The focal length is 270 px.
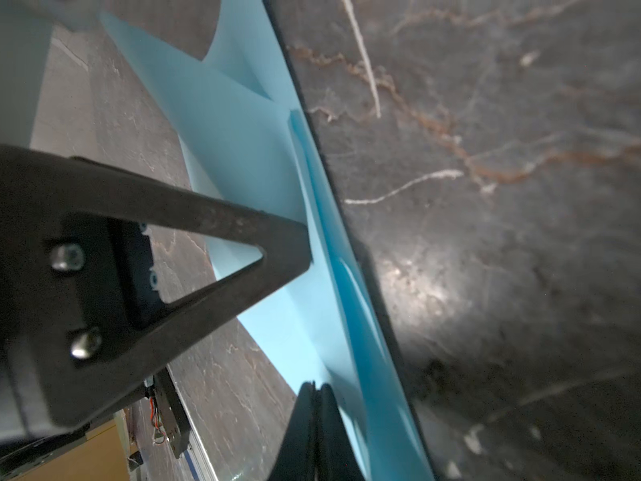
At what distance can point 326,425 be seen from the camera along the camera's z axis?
0.234 ft

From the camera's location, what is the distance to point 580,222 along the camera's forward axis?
47 mm

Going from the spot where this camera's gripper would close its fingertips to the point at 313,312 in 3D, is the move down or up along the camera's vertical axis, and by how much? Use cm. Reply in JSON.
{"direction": "up", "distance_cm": 2.7}

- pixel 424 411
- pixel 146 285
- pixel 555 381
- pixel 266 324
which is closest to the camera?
pixel 555 381

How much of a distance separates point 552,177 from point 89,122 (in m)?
0.554

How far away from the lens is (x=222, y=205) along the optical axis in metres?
0.078

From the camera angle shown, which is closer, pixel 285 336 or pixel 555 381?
pixel 555 381

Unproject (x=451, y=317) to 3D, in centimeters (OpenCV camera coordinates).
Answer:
(3.1, 1.7, 6.5)

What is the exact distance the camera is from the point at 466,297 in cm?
6.2

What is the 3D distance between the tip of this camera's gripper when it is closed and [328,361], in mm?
12

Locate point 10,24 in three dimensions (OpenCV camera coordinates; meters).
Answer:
(-0.085, -0.056, 0.073)

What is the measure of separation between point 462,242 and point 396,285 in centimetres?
2.1

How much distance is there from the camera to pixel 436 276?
0.217 ft

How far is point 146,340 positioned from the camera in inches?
2.89

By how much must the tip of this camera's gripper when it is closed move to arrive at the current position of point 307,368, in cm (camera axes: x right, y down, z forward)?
(-0.3, -0.4, 1.2)

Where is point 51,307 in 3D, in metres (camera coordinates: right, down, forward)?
(-0.064, 0.015, 0.063)

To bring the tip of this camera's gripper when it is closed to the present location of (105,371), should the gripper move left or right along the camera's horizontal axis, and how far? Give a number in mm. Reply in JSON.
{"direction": "left", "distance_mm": 54}

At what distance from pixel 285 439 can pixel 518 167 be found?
0.253 feet

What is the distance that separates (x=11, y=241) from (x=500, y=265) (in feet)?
0.345

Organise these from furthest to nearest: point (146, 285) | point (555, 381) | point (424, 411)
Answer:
1. point (146, 285)
2. point (424, 411)
3. point (555, 381)

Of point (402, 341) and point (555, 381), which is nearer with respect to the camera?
point (555, 381)

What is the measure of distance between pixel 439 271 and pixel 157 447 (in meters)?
0.538

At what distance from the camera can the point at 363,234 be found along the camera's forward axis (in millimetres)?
79

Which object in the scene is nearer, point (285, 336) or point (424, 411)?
point (424, 411)

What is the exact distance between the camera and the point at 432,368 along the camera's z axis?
0.071 m

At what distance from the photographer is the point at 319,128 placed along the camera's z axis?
8.4 cm
